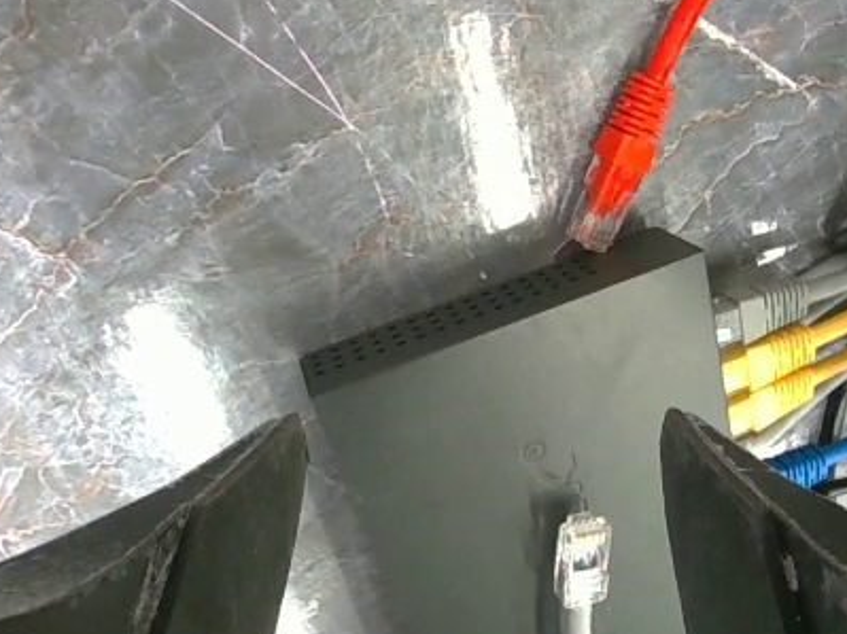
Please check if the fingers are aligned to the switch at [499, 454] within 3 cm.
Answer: No
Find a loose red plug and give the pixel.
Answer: [627, 168]
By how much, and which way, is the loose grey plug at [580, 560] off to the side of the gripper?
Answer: 2.4 cm to the right, more or less.
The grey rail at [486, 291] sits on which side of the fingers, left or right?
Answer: I don't see any grey rail in this image.
